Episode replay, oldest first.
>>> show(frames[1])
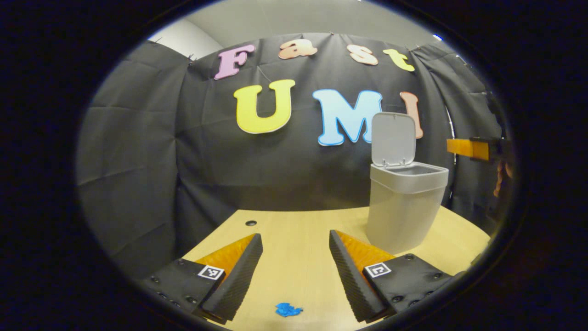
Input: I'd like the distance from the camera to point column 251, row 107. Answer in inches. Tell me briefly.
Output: Point column 251, row 107 sits about 28.8in away.
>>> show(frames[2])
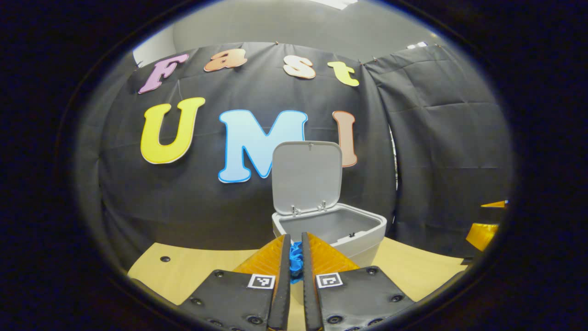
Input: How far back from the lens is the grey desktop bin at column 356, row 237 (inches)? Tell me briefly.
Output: That's 8.2in.
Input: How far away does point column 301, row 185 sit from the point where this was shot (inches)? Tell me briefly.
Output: It's roughly 15.9in from the lens.
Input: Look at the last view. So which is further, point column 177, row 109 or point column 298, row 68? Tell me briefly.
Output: Point column 298, row 68 is deeper.
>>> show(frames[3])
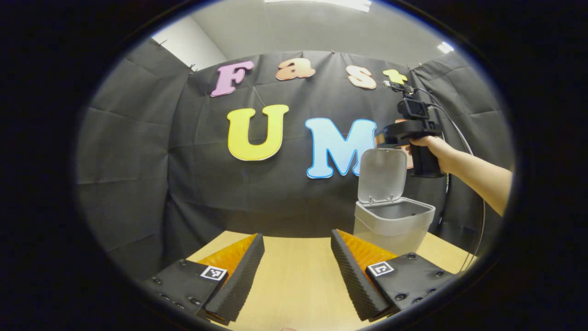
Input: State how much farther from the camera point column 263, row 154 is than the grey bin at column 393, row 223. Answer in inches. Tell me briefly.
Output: I'd say 18.9in.
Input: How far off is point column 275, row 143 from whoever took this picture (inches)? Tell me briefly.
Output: It's roughly 29.5in from the lens.
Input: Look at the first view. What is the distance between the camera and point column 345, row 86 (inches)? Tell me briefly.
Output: The camera is 25.6in from point column 345, row 86.
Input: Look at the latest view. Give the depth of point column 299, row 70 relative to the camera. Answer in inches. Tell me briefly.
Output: It's about 29.8in away.
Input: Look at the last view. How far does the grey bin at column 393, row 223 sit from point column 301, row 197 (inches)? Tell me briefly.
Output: ~19.8in
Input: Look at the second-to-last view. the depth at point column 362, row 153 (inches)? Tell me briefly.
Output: Depth: 31.0in.
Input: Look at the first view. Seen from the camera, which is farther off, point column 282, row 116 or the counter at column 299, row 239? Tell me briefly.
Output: Point column 282, row 116 is deeper.
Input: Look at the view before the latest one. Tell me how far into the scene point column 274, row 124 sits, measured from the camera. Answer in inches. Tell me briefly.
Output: Looks like 24.4in.
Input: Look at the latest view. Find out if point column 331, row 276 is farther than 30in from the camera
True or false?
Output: false
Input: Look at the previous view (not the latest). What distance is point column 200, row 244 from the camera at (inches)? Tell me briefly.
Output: Around 19.8in.
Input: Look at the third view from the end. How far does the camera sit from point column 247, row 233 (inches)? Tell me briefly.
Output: The camera is 22.3in from point column 247, row 233.
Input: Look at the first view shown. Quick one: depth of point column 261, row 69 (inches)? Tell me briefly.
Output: 27.2in from the camera.
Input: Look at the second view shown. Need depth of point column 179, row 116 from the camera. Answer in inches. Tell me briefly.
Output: It's 19.0in away.
